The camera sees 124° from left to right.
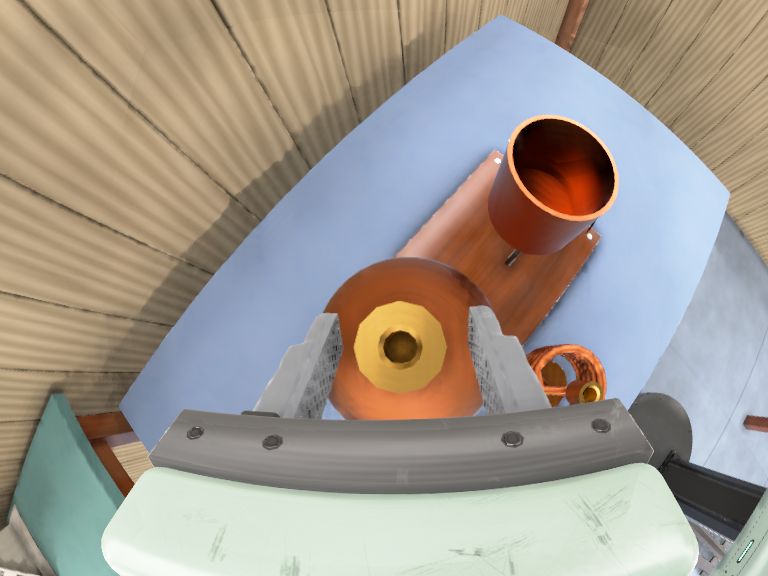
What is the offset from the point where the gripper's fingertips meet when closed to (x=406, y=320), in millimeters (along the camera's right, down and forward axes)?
(-1, -6, -27)

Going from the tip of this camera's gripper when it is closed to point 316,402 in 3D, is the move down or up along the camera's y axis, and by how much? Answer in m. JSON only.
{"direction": "down", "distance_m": 0.021}

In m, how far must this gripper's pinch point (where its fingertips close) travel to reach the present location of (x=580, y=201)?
0.280

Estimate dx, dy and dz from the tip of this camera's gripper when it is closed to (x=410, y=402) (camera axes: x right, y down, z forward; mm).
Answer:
(4, 38, 8)

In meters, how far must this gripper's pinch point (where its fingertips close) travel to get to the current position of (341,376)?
0.048

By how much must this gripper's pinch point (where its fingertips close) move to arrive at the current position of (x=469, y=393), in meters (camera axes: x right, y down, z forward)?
(0.036, 0.038, 0.018)

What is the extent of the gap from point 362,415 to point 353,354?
3.7cm

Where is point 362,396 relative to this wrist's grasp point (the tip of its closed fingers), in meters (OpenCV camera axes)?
(-0.021, 0.037, 0.015)

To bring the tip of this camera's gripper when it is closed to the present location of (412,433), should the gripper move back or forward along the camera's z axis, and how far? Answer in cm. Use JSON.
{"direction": "back", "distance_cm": 9.3}

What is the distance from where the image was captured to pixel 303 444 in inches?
2.68

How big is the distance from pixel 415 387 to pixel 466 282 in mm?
89

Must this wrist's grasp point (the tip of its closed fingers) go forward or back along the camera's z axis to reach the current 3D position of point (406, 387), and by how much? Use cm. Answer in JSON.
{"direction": "back", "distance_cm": 3.1}

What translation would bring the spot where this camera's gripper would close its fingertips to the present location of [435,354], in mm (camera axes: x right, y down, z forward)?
(10, 6, -30)

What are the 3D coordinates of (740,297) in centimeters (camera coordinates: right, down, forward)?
(162.0, 4.3, 102.2)

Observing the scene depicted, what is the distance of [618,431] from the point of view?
0.059 m

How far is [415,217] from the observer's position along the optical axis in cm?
45.5

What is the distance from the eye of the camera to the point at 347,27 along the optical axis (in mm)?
437

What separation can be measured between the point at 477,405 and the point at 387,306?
93 millimetres

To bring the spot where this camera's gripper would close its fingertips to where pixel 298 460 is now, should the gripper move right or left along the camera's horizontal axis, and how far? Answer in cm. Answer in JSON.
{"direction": "left", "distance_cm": 2.7}

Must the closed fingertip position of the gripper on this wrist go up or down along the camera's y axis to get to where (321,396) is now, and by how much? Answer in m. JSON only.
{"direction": "down", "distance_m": 0.020}
